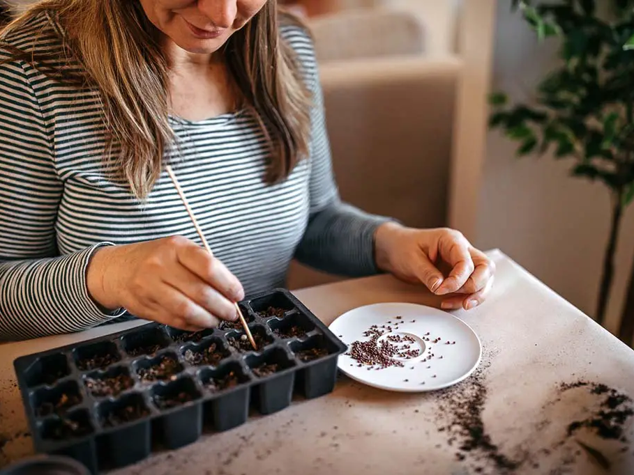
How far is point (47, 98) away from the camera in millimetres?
948

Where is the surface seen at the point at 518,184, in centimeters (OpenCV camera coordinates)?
(53, -14, 176)

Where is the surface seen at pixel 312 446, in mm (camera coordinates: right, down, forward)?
(-5, 227, 729)

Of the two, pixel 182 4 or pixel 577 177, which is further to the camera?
pixel 577 177

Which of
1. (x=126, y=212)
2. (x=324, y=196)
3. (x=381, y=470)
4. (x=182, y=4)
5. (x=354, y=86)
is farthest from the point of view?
(x=354, y=86)

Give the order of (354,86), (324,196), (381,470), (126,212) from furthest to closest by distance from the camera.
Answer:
(354,86) → (324,196) → (126,212) → (381,470)

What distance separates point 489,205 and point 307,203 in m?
0.70

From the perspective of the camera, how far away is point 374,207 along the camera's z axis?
6.19 feet

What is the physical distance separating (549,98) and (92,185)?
41.8 inches

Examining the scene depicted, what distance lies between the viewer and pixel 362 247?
1.16 meters

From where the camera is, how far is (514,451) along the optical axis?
73 cm

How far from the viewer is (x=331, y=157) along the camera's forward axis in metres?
1.76

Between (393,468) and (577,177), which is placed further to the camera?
(577,177)

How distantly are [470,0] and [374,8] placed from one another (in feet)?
4.72

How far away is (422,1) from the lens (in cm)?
288

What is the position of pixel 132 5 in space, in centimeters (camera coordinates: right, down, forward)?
(-26, -33, 95)

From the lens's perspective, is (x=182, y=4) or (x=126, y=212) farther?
(x=126, y=212)

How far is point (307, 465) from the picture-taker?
70cm

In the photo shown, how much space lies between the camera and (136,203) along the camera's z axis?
100cm

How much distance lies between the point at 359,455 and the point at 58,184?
0.59 metres

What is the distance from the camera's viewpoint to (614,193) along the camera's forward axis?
1627 millimetres

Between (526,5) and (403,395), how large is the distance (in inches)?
34.5

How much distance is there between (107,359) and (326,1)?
9.81 ft
